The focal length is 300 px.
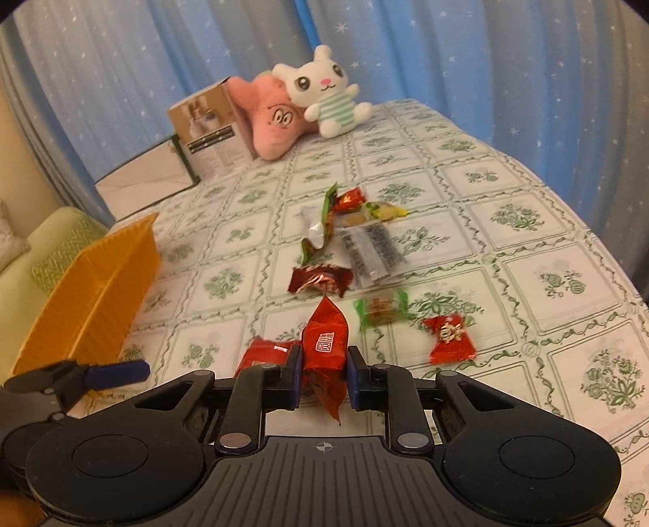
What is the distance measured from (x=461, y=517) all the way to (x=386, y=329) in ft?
0.582

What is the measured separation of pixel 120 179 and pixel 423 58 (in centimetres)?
79.8

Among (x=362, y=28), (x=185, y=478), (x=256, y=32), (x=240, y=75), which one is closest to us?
(x=185, y=478)

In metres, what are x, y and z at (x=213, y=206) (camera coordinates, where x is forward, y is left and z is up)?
(0.462, 0.177, 0.120)

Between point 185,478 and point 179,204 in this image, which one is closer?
point 185,478

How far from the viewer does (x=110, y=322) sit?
10.56 inches

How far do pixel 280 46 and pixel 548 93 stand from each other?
688 mm

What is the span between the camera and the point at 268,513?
0.038 m

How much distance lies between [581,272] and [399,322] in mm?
159

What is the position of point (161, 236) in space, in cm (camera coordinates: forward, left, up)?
(46.4, 27.6, 7.5)

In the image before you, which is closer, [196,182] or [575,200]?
[196,182]

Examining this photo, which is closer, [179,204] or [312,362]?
[312,362]

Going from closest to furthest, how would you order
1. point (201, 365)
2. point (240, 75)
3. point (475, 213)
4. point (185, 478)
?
point (185, 478) → point (201, 365) → point (475, 213) → point (240, 75)

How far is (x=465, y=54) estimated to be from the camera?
21.20 inches

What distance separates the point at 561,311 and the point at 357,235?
17.9cm

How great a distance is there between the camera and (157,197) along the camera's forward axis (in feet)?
1.998

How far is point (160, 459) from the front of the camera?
1.82 inches

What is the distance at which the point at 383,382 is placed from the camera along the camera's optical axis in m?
0.093

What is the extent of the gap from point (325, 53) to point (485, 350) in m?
0.577

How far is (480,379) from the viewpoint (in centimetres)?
16.0

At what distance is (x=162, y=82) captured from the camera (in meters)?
0.726

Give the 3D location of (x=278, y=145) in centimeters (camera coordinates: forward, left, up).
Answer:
(50.6, 8.1, 24.4)

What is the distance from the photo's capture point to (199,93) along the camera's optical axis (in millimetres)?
487
